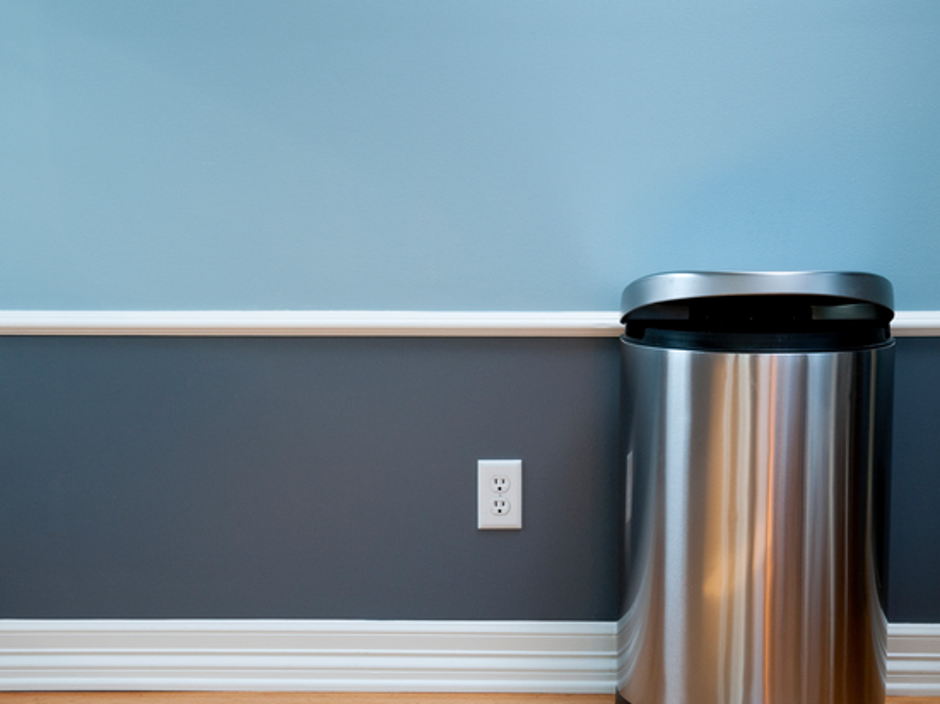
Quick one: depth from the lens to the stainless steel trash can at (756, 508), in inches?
68.1 in
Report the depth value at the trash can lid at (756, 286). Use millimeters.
1682 mm
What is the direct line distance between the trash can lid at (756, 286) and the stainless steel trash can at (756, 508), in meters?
0.301 m
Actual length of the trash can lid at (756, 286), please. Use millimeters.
350 mm
